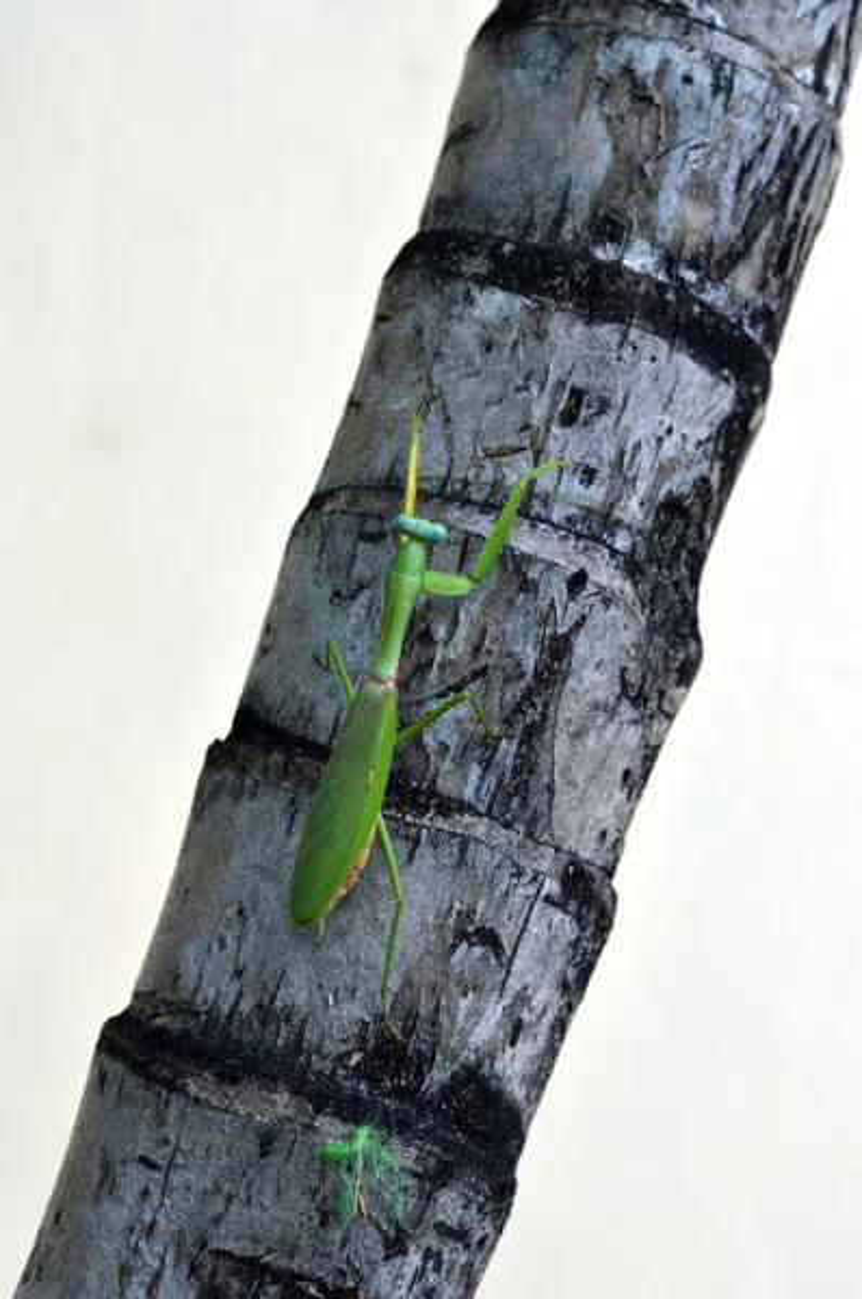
- Depth estimate for the praying mantis at (x=377, y=719), please. Answer in meters. Leave out the unit.
= 0.369
- distance camera point (x=724, y=273)
Answer in meters. Leave out the unit.
= 0.390
- camera to point (x=681, y=507) distance pls
Answer in meters. Leave out the unit.
= 0.386
- Depth reading at point (x=670, y=615) in meters? Leave out the unit.
= 0.385
- What's the depth of point (x=579, y=765) in this frame in meters? Leave out the unit.
= 0.377
